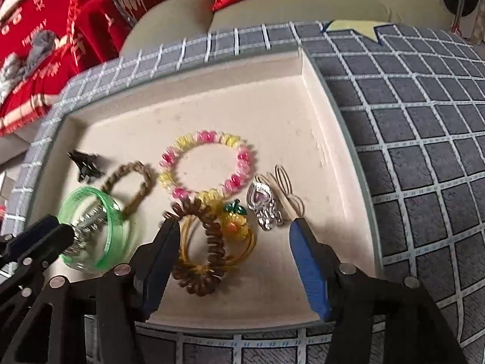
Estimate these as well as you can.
Could you tell me how long the silver pendant at (263,205) is in the real world? Tell me briefly.
About 3.3 cm.

Measure the cream tray at (316,87) to the pale hairpin at (286,185), straight line. Answer in a sentence.
That's roughly 8.3 cm.

I need the width of the silver pendant at (263,205). Tell me briefly.
1.9 cm or so.

